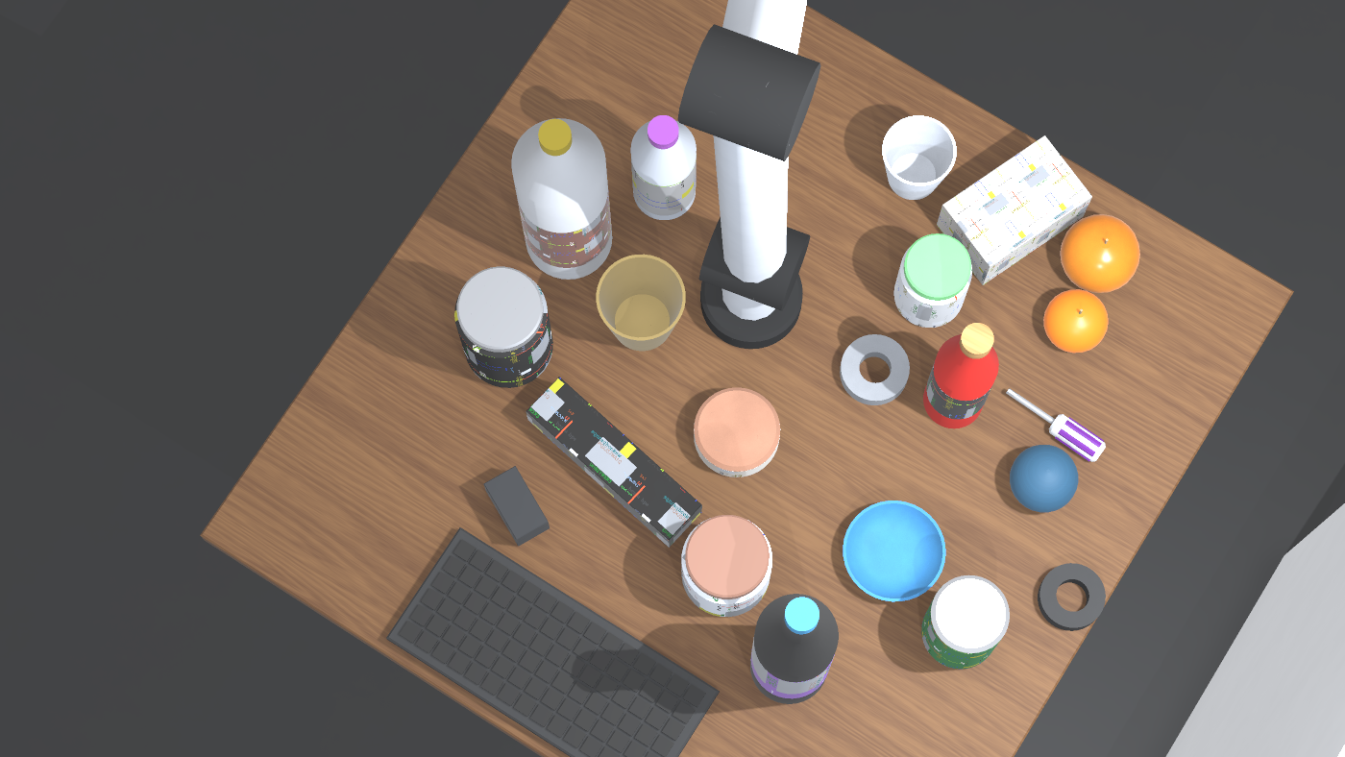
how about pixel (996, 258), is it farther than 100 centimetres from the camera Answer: yes
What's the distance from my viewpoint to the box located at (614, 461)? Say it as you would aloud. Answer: two hundred sixty-four centimetres
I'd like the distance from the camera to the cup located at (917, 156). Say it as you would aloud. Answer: two hundred seventy-six centimetres
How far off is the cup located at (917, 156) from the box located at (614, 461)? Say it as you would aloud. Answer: forty-five centimetres
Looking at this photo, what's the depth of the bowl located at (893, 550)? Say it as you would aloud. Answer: two hundred sixty-six centimetres
